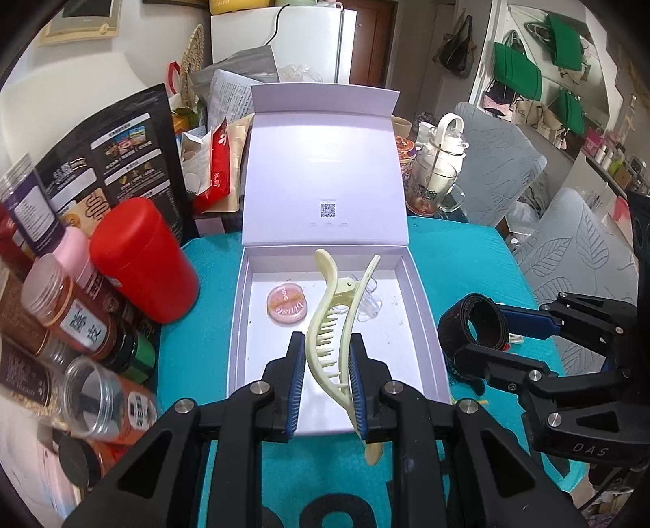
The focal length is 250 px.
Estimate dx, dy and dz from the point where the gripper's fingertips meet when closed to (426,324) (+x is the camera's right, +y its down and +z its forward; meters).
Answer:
(0.122, 0.024, 0.144)

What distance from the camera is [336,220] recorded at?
0.318m

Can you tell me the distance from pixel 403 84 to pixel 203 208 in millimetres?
3419

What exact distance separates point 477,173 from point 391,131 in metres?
0.498

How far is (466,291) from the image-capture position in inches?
13.96

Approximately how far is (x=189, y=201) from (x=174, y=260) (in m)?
0.122

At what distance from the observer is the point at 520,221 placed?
1.289 m

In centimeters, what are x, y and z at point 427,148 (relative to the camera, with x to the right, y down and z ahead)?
(22.0, -26.8, 44.4)

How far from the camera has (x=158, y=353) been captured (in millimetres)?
270

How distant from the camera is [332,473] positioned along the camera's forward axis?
0.205 m

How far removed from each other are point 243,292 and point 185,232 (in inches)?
6.56

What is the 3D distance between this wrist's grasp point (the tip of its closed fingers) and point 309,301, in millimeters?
200

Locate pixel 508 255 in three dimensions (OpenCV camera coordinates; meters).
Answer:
(0.370, -0.039, 0.400)

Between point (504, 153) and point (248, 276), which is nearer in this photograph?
point (248, 276)

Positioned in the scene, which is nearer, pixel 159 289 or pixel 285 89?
pixel 159 289

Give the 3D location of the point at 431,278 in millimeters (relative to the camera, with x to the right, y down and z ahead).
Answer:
(168, 5, 365)

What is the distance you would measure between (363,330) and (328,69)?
89.8 cm

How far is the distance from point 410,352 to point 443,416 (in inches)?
9.68

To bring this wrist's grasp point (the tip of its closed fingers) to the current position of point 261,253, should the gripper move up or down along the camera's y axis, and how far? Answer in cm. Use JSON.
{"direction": "up", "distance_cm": 6.3}

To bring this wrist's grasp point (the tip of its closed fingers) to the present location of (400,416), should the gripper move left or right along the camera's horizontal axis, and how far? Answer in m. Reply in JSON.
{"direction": "right", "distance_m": 0.024}

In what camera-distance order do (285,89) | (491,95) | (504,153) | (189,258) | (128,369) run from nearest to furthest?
(128,369), (285,89), (189,258), (504,153), (491,95)

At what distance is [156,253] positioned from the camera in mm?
228

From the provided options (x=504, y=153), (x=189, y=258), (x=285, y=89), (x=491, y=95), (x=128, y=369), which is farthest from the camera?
(x=491, y=95)

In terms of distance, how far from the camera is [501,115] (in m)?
1.178

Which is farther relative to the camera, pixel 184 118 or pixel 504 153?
pixel 504 153

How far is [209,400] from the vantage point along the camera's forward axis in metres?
0.243

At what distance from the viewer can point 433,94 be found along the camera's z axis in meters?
1.871
